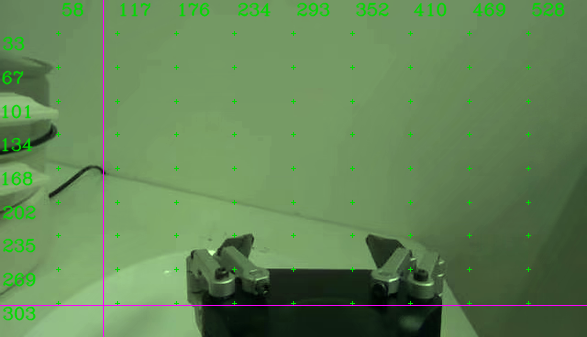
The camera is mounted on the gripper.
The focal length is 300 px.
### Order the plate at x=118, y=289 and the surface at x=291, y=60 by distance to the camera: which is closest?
The plate at x=118, y=289.

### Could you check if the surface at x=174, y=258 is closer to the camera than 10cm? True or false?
False.

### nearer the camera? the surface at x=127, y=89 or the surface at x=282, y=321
The surface at x=282, y=321.

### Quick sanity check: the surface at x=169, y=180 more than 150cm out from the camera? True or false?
False.

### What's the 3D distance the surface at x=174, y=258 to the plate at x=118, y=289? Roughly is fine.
7cm.

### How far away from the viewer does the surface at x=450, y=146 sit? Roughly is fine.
52cm.

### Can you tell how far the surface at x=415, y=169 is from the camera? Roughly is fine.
54cm.

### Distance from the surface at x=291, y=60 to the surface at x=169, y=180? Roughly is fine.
34cm.

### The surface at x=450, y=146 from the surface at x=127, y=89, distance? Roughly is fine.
61cm.

